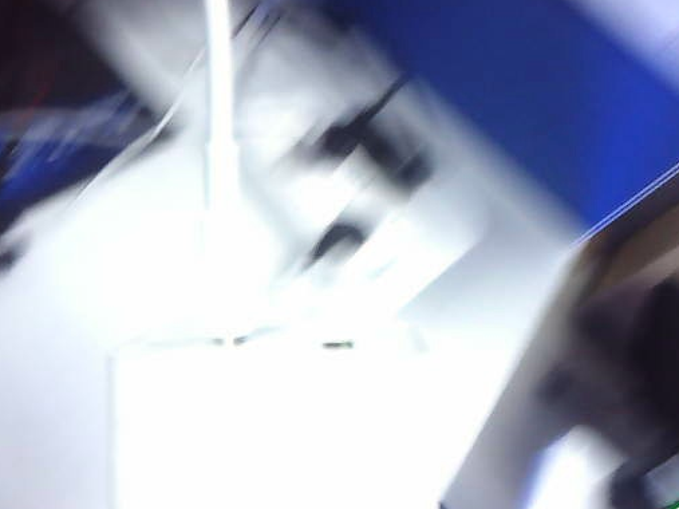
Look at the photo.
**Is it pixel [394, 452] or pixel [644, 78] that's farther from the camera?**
Ranking pixel [394, 452] and pixel [644, 78] by depth, the farther comes out as pixel [644, 78].

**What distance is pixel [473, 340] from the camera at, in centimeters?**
The scene depth at pixel [473, 340] is 62.2 cm.

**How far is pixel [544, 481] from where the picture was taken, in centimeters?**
Judging by eye, pixel [544, 481] is 56.7 cm from the camera.

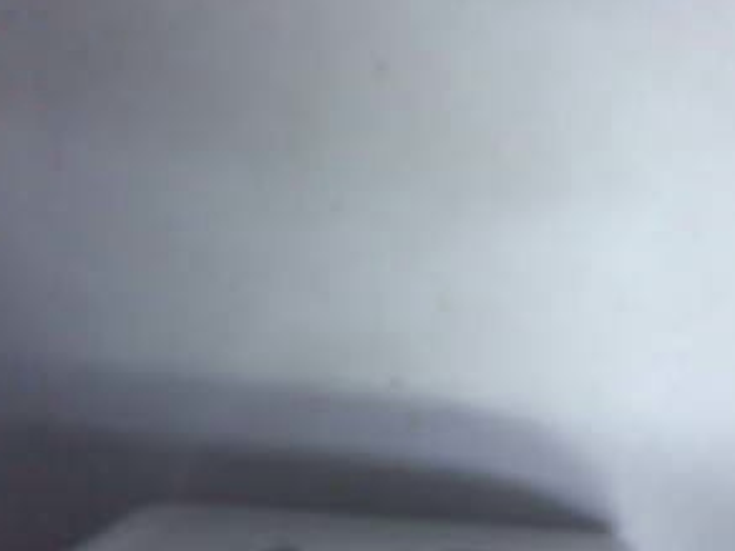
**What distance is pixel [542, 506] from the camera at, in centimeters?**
The scene depth at pixel [542, 506] is 9.9 cm.

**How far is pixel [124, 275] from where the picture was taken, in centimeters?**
Judging by eye, pixel [124, 275] is 10.3 cm from the camera.

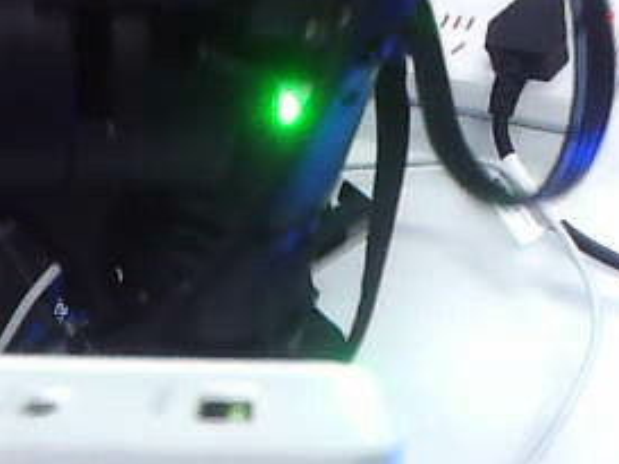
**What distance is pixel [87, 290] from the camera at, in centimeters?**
The scene depth at pixel [87, 290] is 27.5 cm.

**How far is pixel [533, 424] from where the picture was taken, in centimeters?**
Judging by eye, pixel [533, 424] is 40.9 cm from the camera.

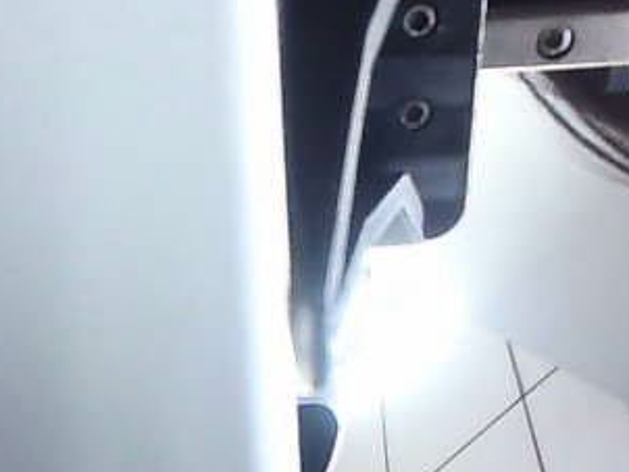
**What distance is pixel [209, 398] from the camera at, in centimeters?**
The scene depth at pixel [209, 398] is 7.2 cm.

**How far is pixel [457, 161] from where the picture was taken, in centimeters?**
Judging by eye, pixel [457, 161] is 16.4 cm from the camera.

